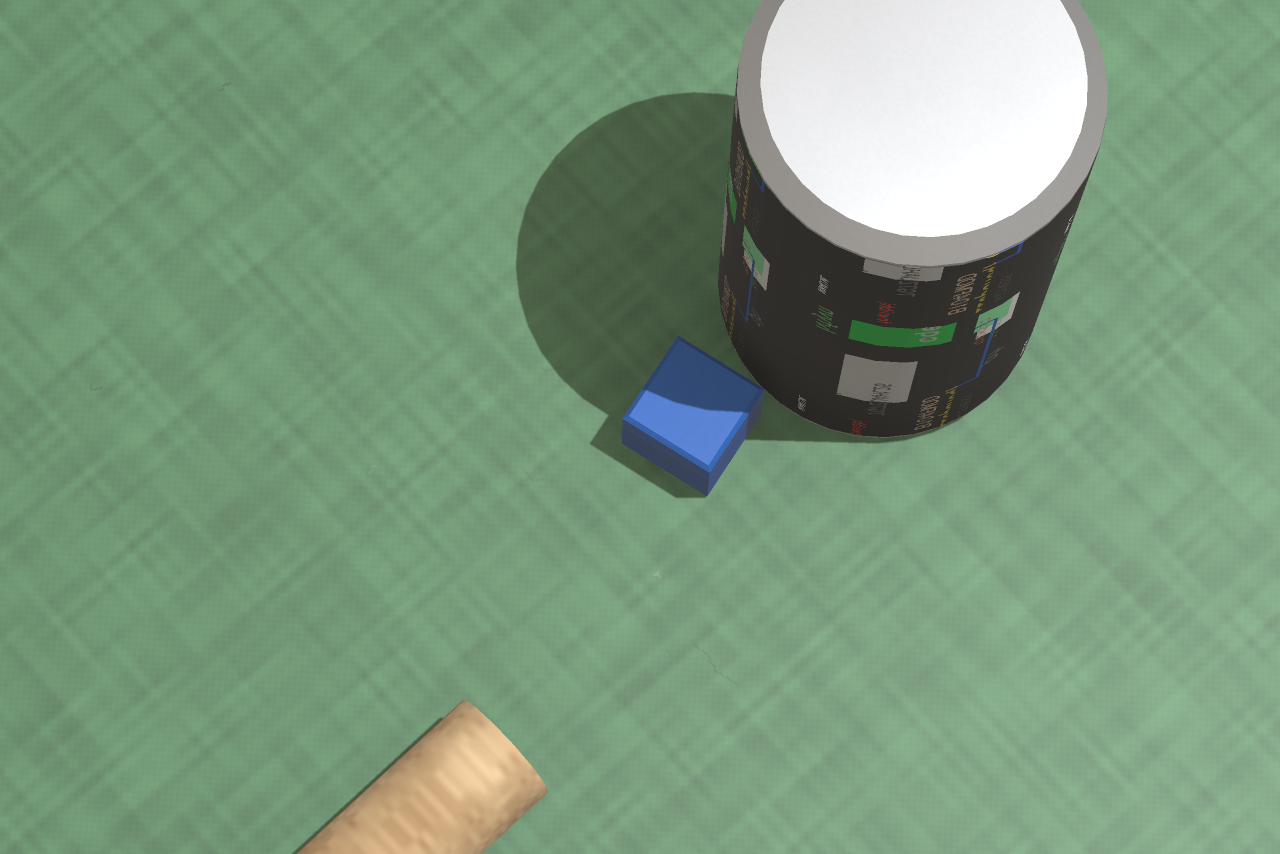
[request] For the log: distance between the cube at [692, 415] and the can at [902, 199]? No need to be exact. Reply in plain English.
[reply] approx 108 millimeters
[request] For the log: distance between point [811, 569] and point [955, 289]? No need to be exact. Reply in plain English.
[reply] approx 108 millimeters
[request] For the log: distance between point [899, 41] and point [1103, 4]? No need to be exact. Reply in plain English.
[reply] approx 144 millimeters
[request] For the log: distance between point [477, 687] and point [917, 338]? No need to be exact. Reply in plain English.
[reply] approx 123 millimeters
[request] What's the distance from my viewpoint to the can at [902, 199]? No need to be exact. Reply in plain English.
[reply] That's 687 millimeters.
